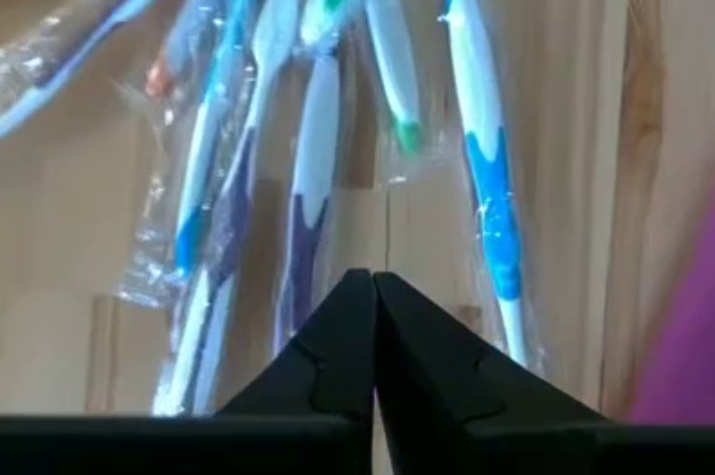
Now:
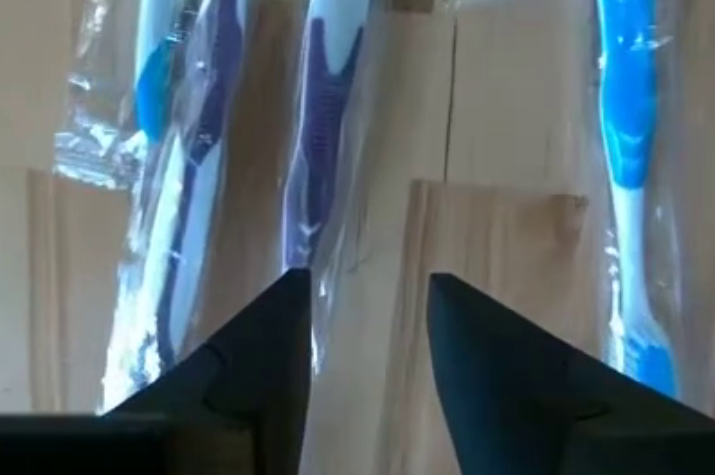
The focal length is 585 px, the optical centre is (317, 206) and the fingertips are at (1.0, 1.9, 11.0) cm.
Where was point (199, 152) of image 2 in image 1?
[219, 280]
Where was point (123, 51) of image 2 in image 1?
[171, 215]
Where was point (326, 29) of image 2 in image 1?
[304, 201]
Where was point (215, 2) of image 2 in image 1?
[233, 185]
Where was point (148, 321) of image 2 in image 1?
[179, 397]
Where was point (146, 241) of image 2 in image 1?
[179, 342]
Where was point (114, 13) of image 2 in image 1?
[168, 191]
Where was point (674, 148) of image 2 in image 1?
[536, 271]
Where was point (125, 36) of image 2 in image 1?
[173, 206]
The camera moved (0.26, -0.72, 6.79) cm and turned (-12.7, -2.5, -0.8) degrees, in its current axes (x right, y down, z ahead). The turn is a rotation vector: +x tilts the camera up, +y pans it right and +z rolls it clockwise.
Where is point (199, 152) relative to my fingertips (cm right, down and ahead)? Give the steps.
Same point in image 1: (219, 280)
Lens distortion: small
With the camera's turn undone = (219, 280) rotated by (12.7, 2.5, 0.8) degrees = (245, 149)
Parallax in x = 245 − 199 = 46 px
Pixels from centre = 245 − 317 = -72 px
Depth = (focal length × move right − pixels from centre × move ahead) / parallax = (585 × 0.26 − (-72) × 6.79) / 46 = (152.1 − (-488.88)) / 46 = 640.98 / 46 = 13.9 cm
Right of the camera = (x − centre x) × depth / focal length = (199 − 317) × 13.9 / 585 = -2.8 cm
Down from the camera = (y − centre y) × depth / focal length = (152 − 206) × 13.9 / 585 = -1.3 cm
From the fingertips = (right, down, depth) − fingertips = (-2.8, -1.3, 13.9) − (1.0, 1.9, 11.0) = (-3.8, -3.2, 2.9) cm
Between the fingers? no
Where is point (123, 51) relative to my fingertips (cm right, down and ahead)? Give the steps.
Same point in image 1: (171, 215)
Lens distortion: small
With the camera's turn undone = (171, 215) rotated by (12.7, 2.5, 0.8) degrees = (196, 82)
Parallax in x = 196 − 123 = 73 px
Pixels from centre = 196 − 317 = -121 px
Depth = (focal length × move right − pixels from centre × move ahead) / parallax = (585 × 0.26 − (-121) × 6.79) / 73 = (152.1 − (-821.59)) / 73 = 973.69 / 73 = 13.3 cm
Right of the camera = (x − centre x) × depth / focal length = (123 − 317) × 13.3 / 585 = -4.4 cm
Down from the camera = (y − centre y) × depth / focal length = (51 − 206) × 13.3 / 585 = -3.5 cm
From the fingertips = (right, down, depth) − fingertips = (-4.4, -3.5, 13.3) − (1.0, 1.9, 11.0) = (-5.4, -5.4, 2.3) cm
Between the fingers? no
